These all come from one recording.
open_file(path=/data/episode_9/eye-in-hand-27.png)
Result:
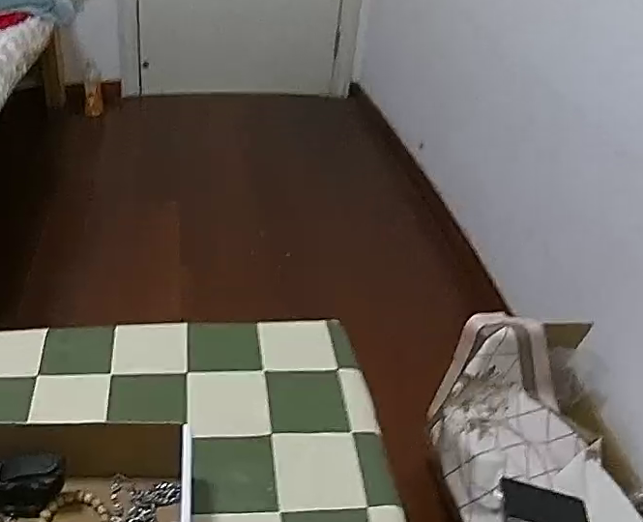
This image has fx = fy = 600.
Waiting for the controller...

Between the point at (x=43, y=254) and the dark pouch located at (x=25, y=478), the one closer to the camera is the dark pouch located at (x=25, y=478).
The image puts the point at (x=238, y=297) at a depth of 5ft.
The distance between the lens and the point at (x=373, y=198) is 6ft.
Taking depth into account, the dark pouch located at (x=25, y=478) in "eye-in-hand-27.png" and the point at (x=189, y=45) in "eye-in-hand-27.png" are 7ft apart.
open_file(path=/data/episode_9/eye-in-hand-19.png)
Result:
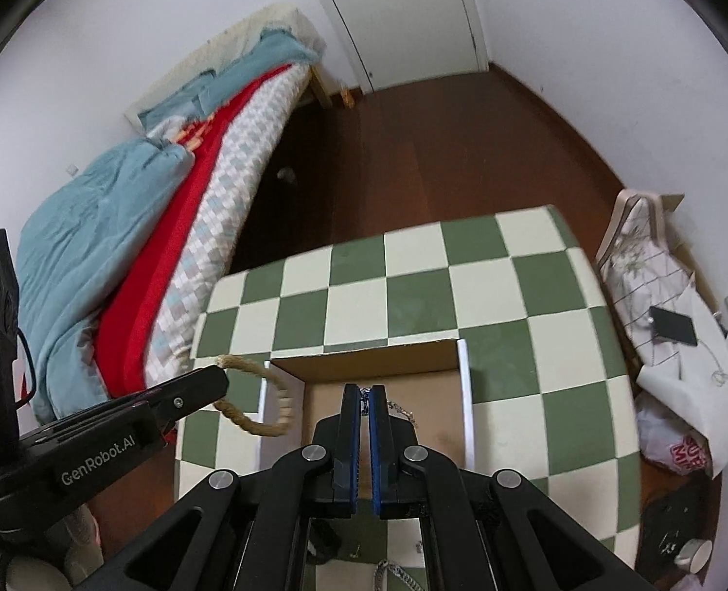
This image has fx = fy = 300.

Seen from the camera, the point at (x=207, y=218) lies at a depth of 2ft.
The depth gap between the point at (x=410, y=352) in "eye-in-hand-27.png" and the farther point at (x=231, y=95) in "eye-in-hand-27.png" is 4ft.
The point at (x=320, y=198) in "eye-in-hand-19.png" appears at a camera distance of 4ft.
